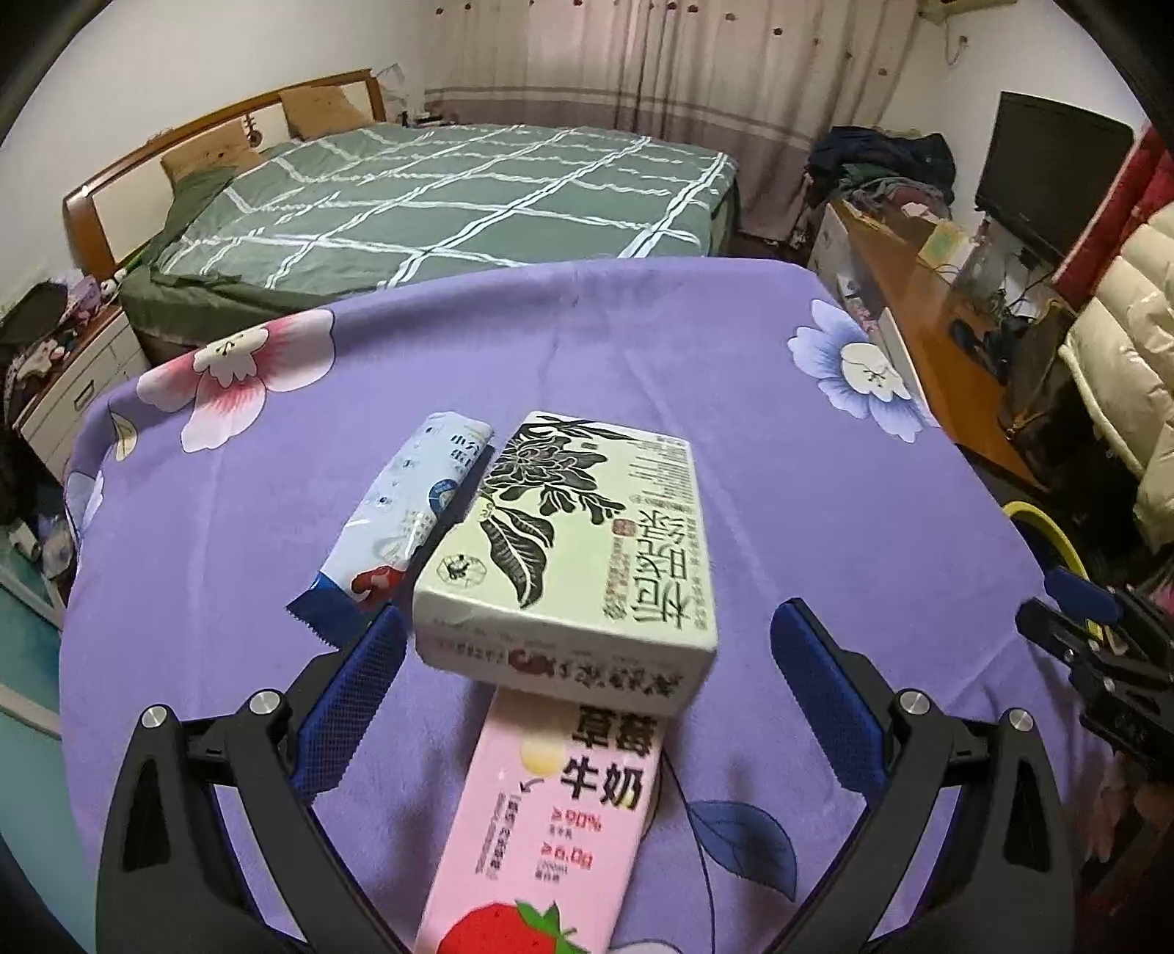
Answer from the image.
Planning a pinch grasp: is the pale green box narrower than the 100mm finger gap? Yes.
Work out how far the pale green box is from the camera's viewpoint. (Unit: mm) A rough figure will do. Approximately 118mm.
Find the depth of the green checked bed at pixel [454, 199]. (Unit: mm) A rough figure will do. Approximately 910mm.
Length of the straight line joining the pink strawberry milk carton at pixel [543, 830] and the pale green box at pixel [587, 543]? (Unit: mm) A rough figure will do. Approximately 79mm.
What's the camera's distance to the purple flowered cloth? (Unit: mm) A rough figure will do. Approximately 204mm.
